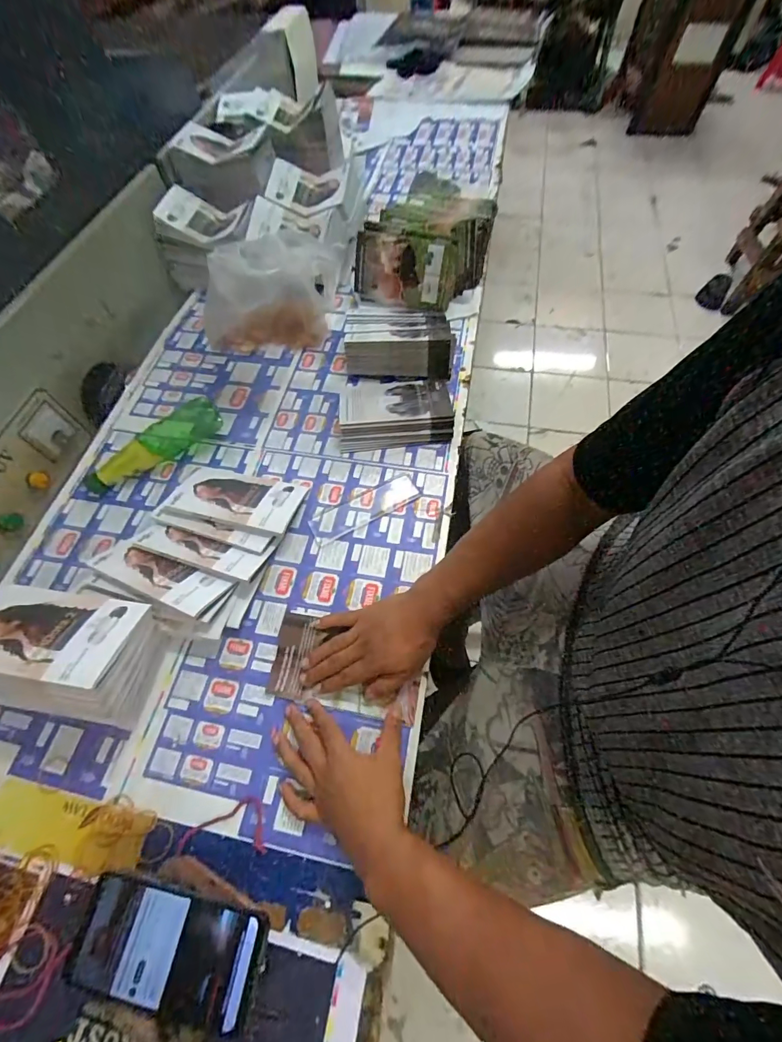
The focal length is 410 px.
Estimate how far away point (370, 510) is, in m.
0.586
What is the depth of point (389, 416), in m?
0.646
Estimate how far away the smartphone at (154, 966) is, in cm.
33.9
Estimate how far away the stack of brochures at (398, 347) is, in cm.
71.5
